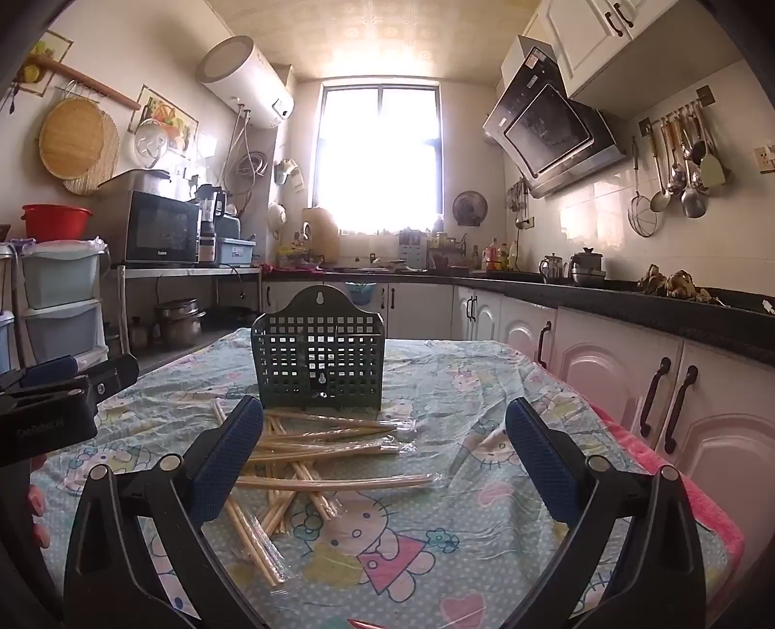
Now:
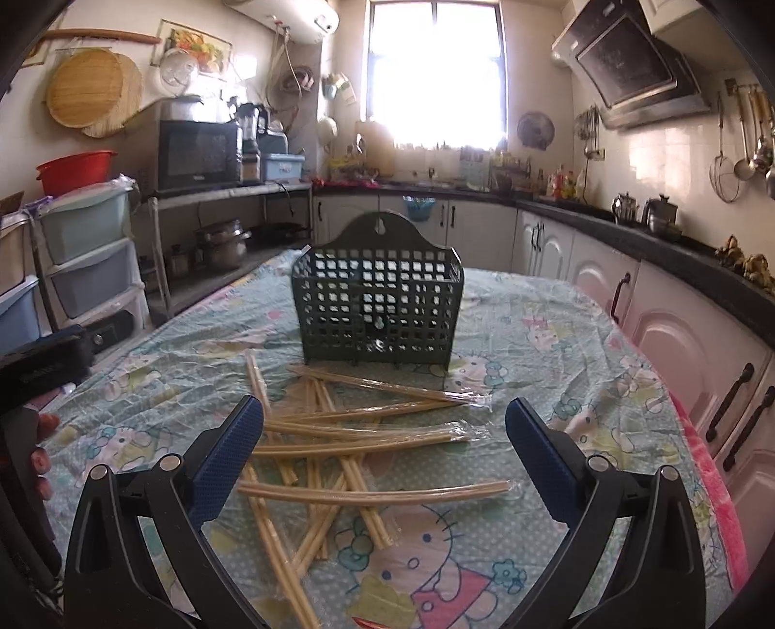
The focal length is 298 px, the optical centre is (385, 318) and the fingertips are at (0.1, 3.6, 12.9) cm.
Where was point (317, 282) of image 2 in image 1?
[271, 340]
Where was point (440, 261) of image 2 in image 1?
[369, 324]
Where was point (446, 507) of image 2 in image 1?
[380, 495]
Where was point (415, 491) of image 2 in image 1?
[355, 480]
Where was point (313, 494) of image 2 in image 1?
[273, 481]
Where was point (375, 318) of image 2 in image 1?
[318, 374]
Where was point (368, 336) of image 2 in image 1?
[313, 389]
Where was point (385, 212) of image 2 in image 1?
[324, 286]
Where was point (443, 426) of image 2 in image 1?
[377, 441]
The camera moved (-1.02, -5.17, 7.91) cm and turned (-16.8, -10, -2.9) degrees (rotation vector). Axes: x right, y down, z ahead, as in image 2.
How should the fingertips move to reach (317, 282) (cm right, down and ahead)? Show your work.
Match in image 1: (271, 340)
Lens distortion: small
Without the rotation = (271, 340) rotated by (16.8, 10, 2.9) degrees = (327, 248)
Parallax in y = 248 - 282 = -34 px
Pixels from centre = 248 - 318 = -70 px
Depth = (focal length * move down - pixels from centre * move ahead) / parallax = (298 * (-5.17) - (-70) * 7.91) / (-34) = (-1540.66 - (-553.7)) / (-34) = -986.96 / (-34) = 29.0 cm
Right of the camera = (x - centre x) * depth / focal length = (317 - 385) * 29.0 / 298 = -6.6 cm
Down from the camera = (y - centre y) * depth / focal length = (282 - 318) * 29.0 / 298 = -3.5 cm
From the fingertips = (right, down, depth) - fingertips = (-6.6, -3.5, 29.0) - (0.1, 3.6, 12.9) = (-6.7, -7.1, 16.1) cm
Between the fingers? no
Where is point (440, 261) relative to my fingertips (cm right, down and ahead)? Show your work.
Match in image 1: (369, 324)
Lens distortion: small
Without the rotation = (369, 324) rotated by (16.8, 10, 2.9) degrees = (424, 235)
Parallax in y = 235 - 261 = -26 px
Pixels from centre = 235 - 318 = -83 px
Depth = (focal length * move down - pixels from centre * move ahead) / parallax = (298 * (-5.17) - (-83) * 7.91) / (-26) = (-1540.66 - (-656.53)) / (-26) = -884.13 / (-26) = 34.0 cm
Right of the camera ≈ 6.5 cm
Down from the camera ≈ -6.6 cm
From the fingertips = (right, down, depth) - fingertips = (6.5, -6.6, 34.0) - (0.1, 3.6, 12.9) = (6.4, -10.2, 21.1) cm
Between the fingers? no
